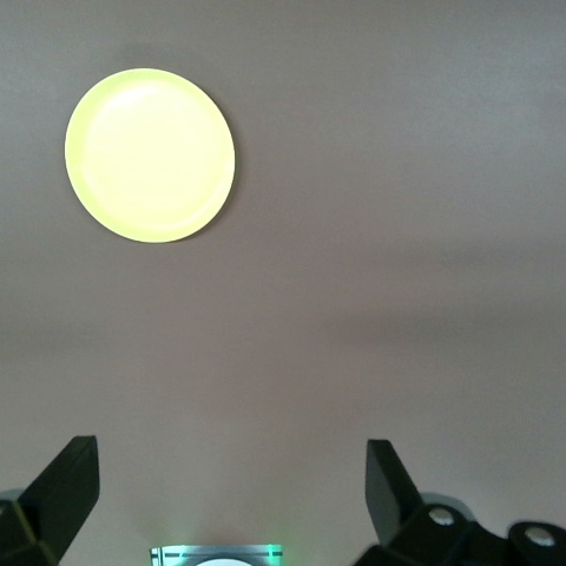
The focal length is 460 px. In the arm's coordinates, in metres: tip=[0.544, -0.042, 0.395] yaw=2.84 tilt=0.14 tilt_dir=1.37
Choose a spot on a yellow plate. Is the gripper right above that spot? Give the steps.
Yellow plate: pixel (150, 156)
Spot straight below the gripper: (250, 251)
Error right in the image ≈ -0.110 m
Error up in the image ≈ 0.110 m
Image right, in the arm's axes = (cos(yaw), sin(yaw)) = (cos(2.84), sin(2.84)) = (-0.955, 0.297)
Image up, in the arm's axes = (-sin(yaw), cos(yaw)) = (-0.297, -0.955)
Move = error right × image right + error up × image up = -0.110 × (-0.955, 0.297) + 0.110 × (-0.297, -0.955) = (0.072, -0.138) m
New position = tip + move = (0.544, -0.042) + (0.072, -0.138) = (0.616, -0.180) m
Distance to move = √(0.072² + (-0.138)²) = 0.156 m
Lined up (within 0.02 m)? 0.156 ≥ 0.02, so no
